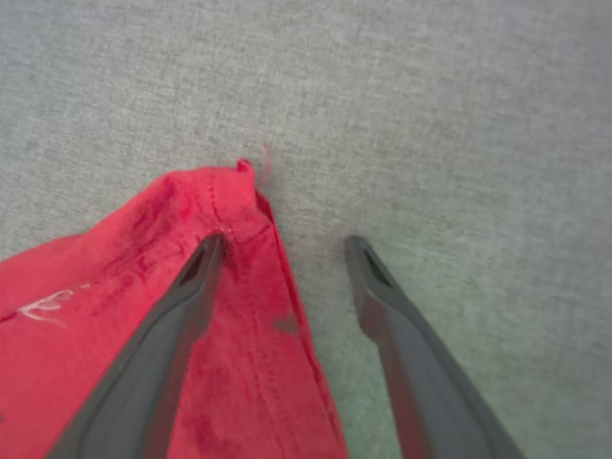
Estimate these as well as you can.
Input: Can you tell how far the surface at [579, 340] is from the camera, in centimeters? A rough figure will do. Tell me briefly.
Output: Depth: 10 cm.
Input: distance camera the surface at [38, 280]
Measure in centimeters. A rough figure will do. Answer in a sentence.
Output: The camera is 10 cm from the surface at [38, 280].
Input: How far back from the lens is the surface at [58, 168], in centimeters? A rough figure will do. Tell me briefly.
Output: Maybe 10 cm.
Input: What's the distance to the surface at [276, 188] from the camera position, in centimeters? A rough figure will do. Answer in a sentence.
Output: The surface at [276, 188] sits about 10 cm away.
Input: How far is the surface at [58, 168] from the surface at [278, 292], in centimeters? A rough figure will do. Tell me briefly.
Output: Roughly 9 cm in a straight line.
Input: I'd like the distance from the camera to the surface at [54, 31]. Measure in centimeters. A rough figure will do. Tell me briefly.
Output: About 10 cm.
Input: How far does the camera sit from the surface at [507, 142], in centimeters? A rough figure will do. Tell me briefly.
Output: 10 cm or so.
